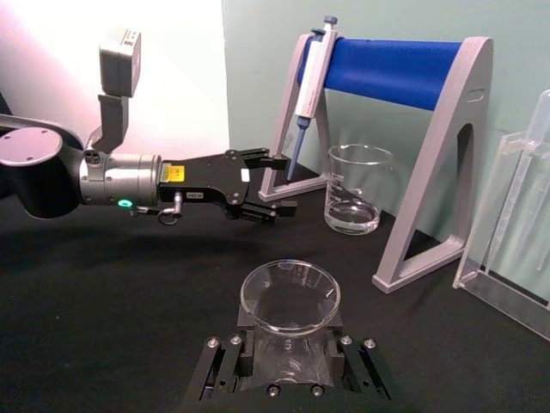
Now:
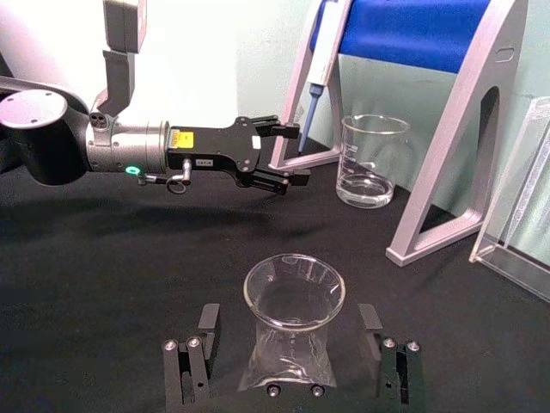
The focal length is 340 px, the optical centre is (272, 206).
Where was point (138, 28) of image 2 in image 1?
[132, 75]
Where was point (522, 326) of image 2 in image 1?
[504, 352]
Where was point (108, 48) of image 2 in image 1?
[103, 93]
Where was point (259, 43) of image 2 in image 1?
[249, 73]
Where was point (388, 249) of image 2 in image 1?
[374, 277]
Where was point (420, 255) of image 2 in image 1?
[405, 282]
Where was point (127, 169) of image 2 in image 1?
[120, 203]
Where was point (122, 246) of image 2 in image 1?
[113, 276]
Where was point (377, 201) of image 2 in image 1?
[364, 227]
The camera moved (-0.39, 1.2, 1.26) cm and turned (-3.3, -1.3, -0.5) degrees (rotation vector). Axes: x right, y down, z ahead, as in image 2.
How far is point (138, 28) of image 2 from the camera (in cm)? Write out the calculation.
Same point in image 1: (132, 75)
Lens distortion: small
With the camera's turn undone = (132, 75) rotated by (3.3, 1.3, 0.5) degrees = (139, 52)
Disparity in y = 52 - 28 = 24 px
Pixels from centre = 52 - 206 = -154 px
Depth = (focal length * move down - pixels from centre * move ahead) / disparity = (340 * 1.2 - (-154) * 1.26) / 24 = (408 - (-194.04)) / 24 = 602.04 / 24 = 25.1 cm
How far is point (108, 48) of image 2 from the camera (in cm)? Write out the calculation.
Same point in image 1: (103, 93)
Lens distortion: small
With the camera's turn undone = (103, 93) rotated by (3.3, 1.3, 0.5) degrees = (110, 71)
Disparity in y = 71 - 48 = 23 px
Pixels from centre = 71 - 206 = -135 px
Depth = (focal length * move down - pixels from centre * move ahead) / disparity = (340 * 1.2 - (-135) * 1.26) / 23 = (408 - (-170.1)) / 23 = 578.1 / 23 = 25.1 cm
